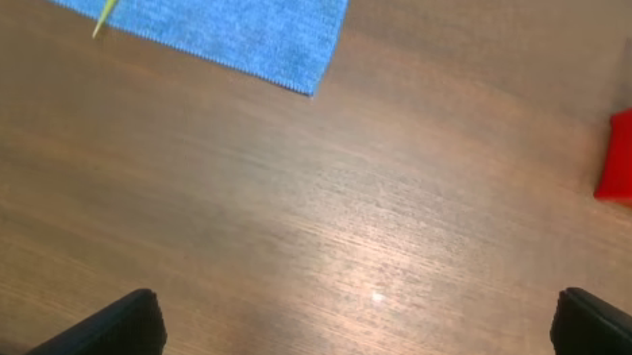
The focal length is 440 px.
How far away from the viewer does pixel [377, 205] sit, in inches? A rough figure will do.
14
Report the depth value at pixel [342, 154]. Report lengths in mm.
352
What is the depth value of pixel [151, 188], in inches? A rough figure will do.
13
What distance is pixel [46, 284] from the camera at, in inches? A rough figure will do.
13
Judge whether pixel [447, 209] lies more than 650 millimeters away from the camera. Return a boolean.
false
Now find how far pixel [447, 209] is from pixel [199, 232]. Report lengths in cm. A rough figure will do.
20
